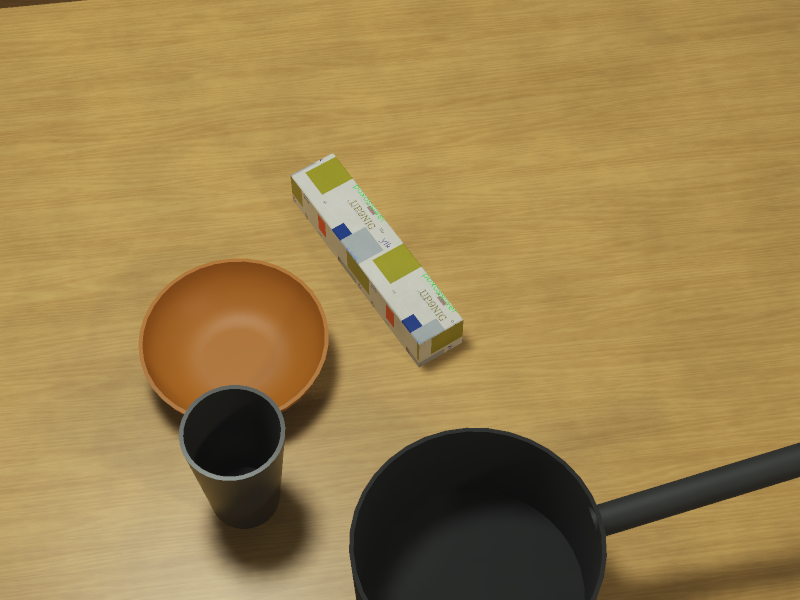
<question>Guess how far the box @ (377, 260) is from the lens.</question>
<answer>About 1.24m</answer>
<question>Of point (646, 495) and the bowl @ (233, 333), which lies nearer to the camera?</question>
<answer>Point (646, 495)</answer>
<question>Camera distance of the cup @ (236, 447)?</question>
<answer>About 1.16m</answer>
